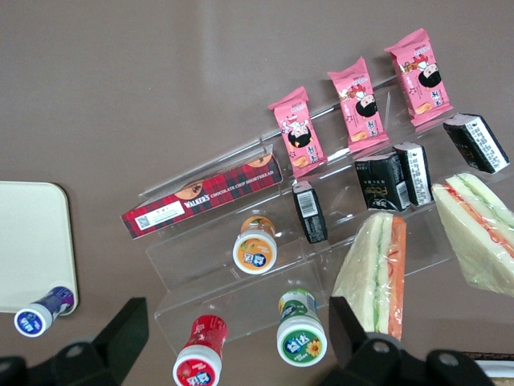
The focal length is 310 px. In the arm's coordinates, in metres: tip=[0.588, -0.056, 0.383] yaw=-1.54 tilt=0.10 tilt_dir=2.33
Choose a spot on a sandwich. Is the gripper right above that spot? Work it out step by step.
Sandwich: at (370, 277)
Where the gripper would land: (273, 179)
Gap right in the image ~ 0.114 m
Gap up in the image ~ -0.077 m
Image right, in the arm's axes = (cos(yaw), sin(yaw)) = (cos(-1.54), sin(-1.54)) = (0.031, -1.000)
Image up, in the arm's axes = (-sin(yaw), cos(yaw)) = (1.000, 0.031)
Move = gap right * image right + gap up * image up = 0.114 * (0.031, -1.000) + (-0.077) * (1.000, 0.031) = (-0.073, -0.116) m
New position = tip + move = (0.588, -0.056) + (-0.073, -0.116) = (0.515, -0.172) m
Distance to move = sqrt((-0.073)**2 + (-0.116)**2) = 0.137 m
Lined up (within 0.02 m)? 0.137 >= 0.02, so no
